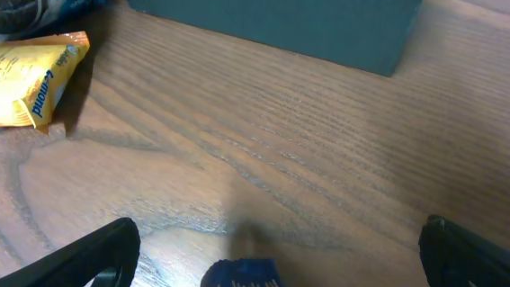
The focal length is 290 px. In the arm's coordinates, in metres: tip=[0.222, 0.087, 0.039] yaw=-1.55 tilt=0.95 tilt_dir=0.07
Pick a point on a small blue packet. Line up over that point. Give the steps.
Small blue packet: pixel (245, 276)
Spot straight below the gripper: (284, 257)
Gap right in the image: about -0.015 m
Gap up in the image: about -0.010 m
Image right, in the arm's axes = (cos(yaw), sin(yaw)) = (cos(-1.55), sin(-1.55)) = (0.021, -1.000)
Image up, in the arm's axes = (-sin(yaw), cos(yaw)) = (1.000, 0.021)
Move = gap right * image right + gap up * image up = -0.015 * (0.021, -1.000) + (-0.010) * (1.000, 0.021) = (-0.010, 0.015) m
New position = tip + move = (0.222, 0.087) + (-0.010, 0.015) = (0.212, 0.102) m
Length of the move = sqrt((-0.010)^2 + 0.015^2) = 0.018 m
Lined up before the move (within 0.02 m)? 0.018 < 0.02, so yes
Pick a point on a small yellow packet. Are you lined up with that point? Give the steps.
Small yellow packet: pixel (34, 62)
Spot straight below the gripper: (284, 257)
Gap right in the image: about -0.150 m
Gap up in the image: about 0.106 m
Image right, in the arm's axes = (cos(yaw), sin(yaw)) = (cos(-1.55), sin(-1.55)) = (0.021, -1.000)
Image up, in the arm's axes = (-sin(yaw), cos(yaw)) = (1.000, 0.021)
Move = gap right * image right + gap up * image up = -0.150 * (0.021, -1.000) + 0.106 * (1.000, 0.021) = (0.103, 0.152) m
New position = tip + move = (0.222, 0.087) + (0.103, 0.152) = (0.325, 0.239) m
Length of the move = sqrt(0.103^2 + 0.152^2) = 0.184 m
Lined up (within 0.02 m)? 0.184 >= 0.02, so no
